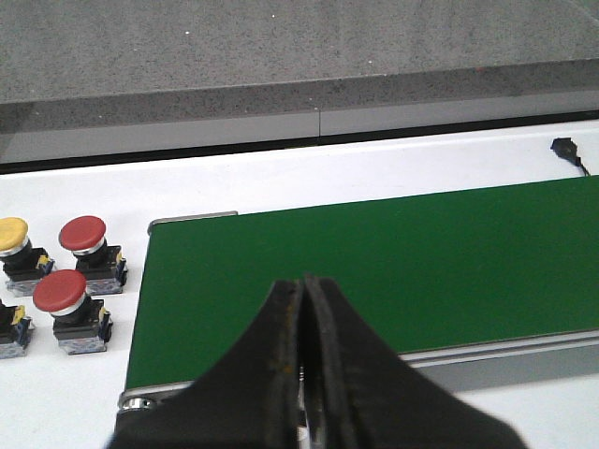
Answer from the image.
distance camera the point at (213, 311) Depth: 0.340 metres.
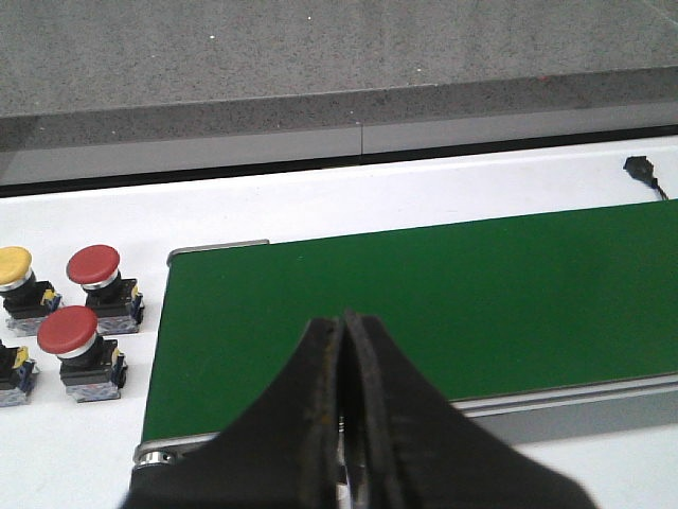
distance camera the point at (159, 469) Depth: 0.277 metres.
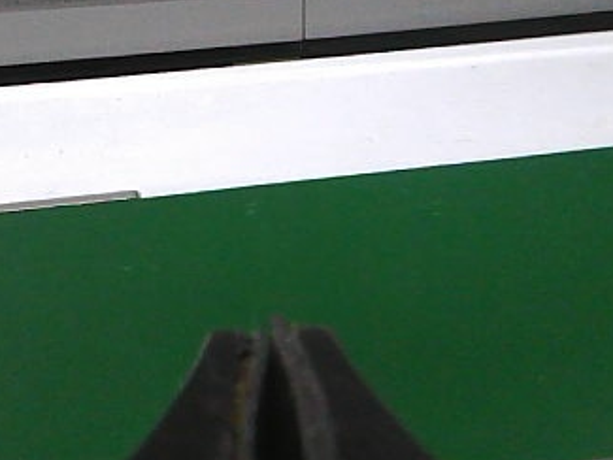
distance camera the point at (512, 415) Depth: 0.332 metres.
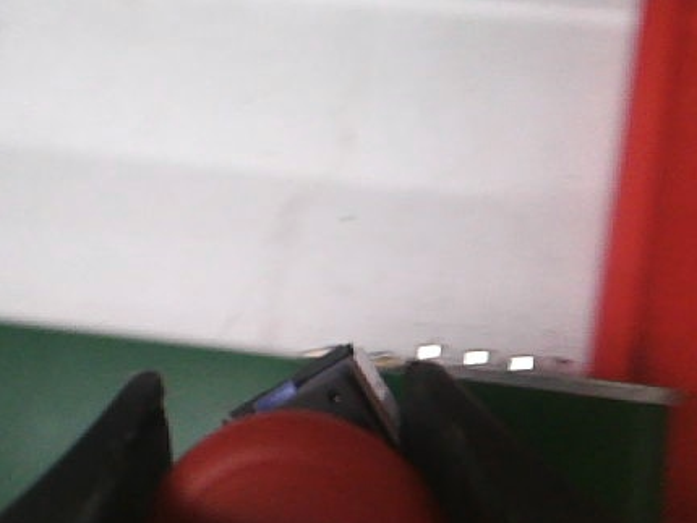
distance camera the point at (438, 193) Depth: 0.324 metres.
